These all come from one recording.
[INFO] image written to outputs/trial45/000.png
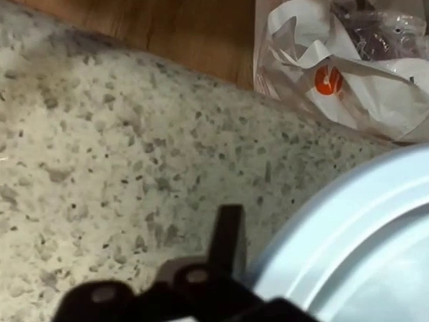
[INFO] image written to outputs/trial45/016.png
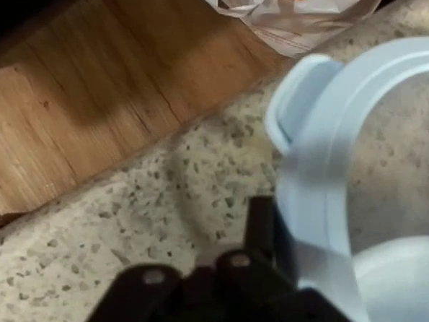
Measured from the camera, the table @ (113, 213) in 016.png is 21.6 cm away.
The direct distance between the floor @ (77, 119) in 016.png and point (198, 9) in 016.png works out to 32.0 cm.
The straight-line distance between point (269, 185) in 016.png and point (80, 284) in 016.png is 8.4 cm.
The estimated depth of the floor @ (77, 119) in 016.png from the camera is 105.8 cm.
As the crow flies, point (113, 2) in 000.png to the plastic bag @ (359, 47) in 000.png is 47.8 cm.
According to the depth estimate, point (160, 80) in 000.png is 21.3 cm from the camera.
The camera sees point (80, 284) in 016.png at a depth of 21.4 cm.
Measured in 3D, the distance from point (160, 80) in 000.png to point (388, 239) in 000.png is 10.8 cm.
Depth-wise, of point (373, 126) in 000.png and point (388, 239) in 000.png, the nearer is point (388, 239) in 000.png.
